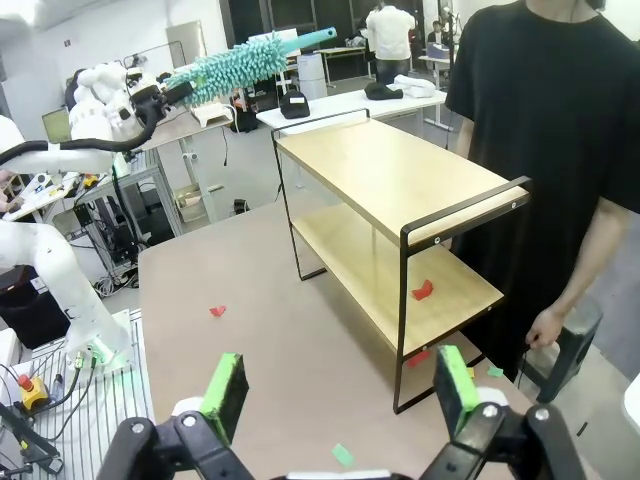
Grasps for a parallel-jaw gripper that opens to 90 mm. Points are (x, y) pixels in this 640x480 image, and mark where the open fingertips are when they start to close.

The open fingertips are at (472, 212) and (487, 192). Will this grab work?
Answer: No

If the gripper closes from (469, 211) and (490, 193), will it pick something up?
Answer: No

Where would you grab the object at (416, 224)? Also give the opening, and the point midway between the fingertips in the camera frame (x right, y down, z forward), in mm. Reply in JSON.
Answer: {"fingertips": [[444, 203], [474, 219]], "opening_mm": 45, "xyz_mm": [156, -41, 380]}

